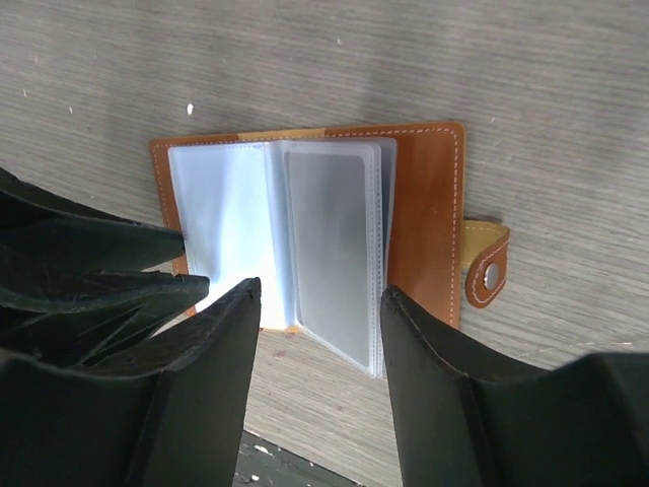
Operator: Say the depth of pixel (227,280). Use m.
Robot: 0.208m
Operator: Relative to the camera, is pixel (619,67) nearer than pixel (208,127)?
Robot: yep
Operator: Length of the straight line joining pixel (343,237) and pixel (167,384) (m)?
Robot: 0.116m
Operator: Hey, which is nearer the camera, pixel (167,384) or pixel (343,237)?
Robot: pixel (167,384)
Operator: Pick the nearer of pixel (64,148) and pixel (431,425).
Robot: pixel (431,425)
